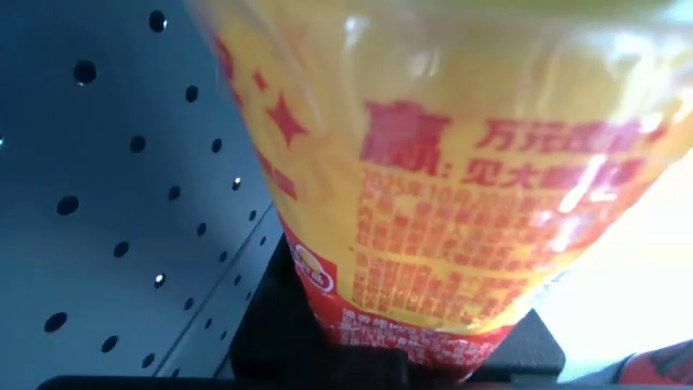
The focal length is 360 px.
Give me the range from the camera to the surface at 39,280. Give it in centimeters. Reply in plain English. The surface at 39,280 lies at roughly 9.8 cm from the camera.
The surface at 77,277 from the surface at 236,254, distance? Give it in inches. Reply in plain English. distance from the surface at 77,277 to the surface at 236,254 is roughly 3.2 in
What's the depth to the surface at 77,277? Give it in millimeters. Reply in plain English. From the viewpoint of this photo, the surface at 77,277 is 109 mm away.
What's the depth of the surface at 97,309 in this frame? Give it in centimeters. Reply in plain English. The estimated depth of the surface at 97,309 from the camera is 12.0 cm.
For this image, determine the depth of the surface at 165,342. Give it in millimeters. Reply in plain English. From the lens, the surface at 165,342 is about 159 mm away.
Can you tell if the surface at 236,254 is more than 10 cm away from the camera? Yes
